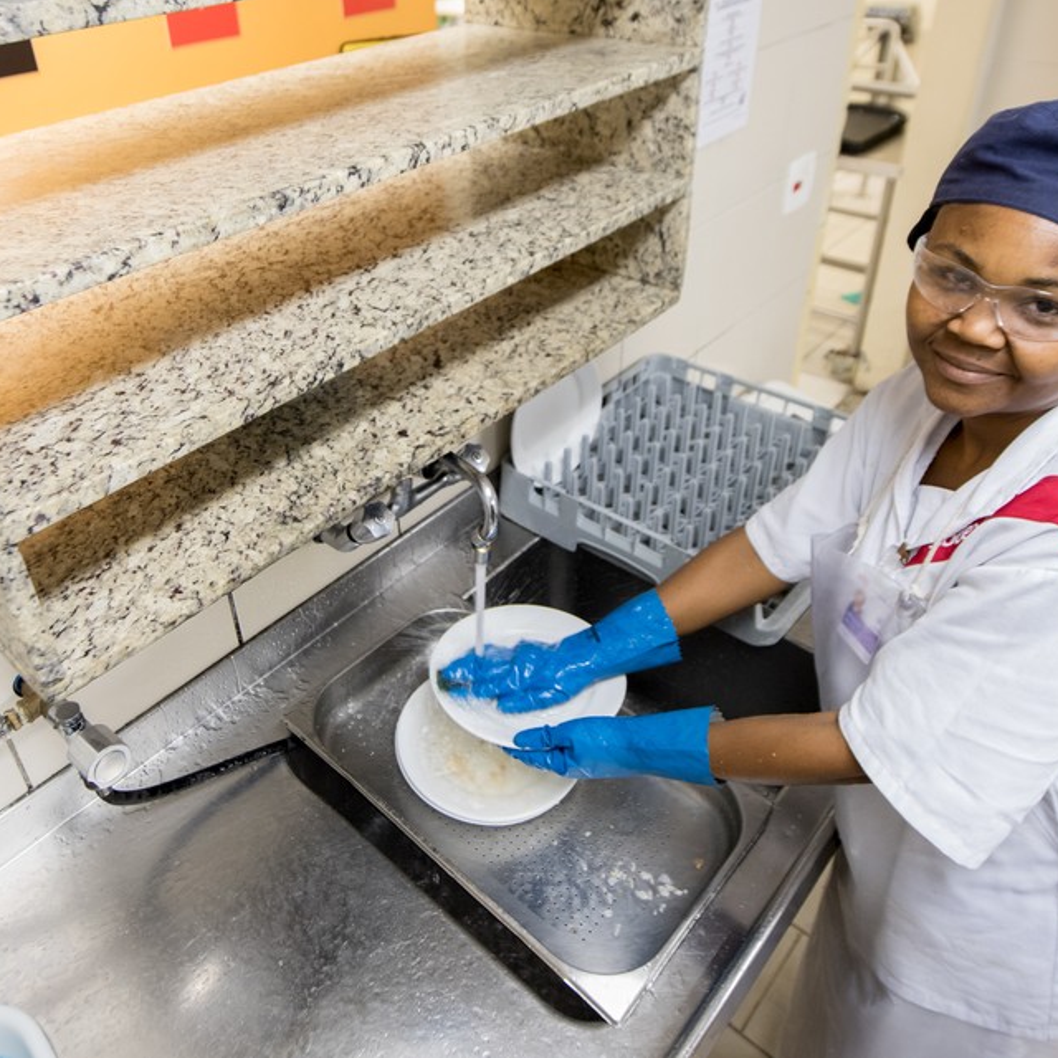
the white plate near (506, 635) / the blue rubber glove near (567, 658) distance (feet)	0.4
the drain tray near (554, 858) camera depth (feet)	3.8
est. length of the white plate near (506, 635) (feet)	0.7
lens-to-plastic container near (673, 475) distance (feet)	4.9
object width the drain tray near (554, 858) (feet)	0.9
object width the plastic container near (673, 475) (feet)	1.5
